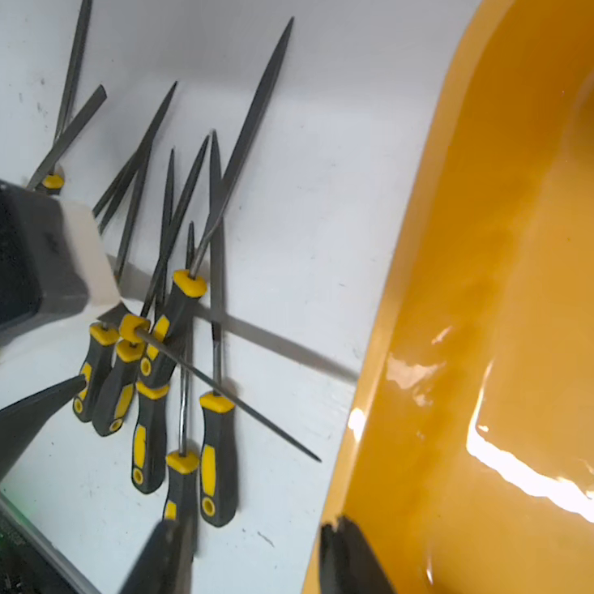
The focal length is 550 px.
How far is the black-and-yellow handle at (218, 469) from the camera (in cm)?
25.2
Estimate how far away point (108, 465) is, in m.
0.334
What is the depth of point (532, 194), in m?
0.166
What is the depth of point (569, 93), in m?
0.157
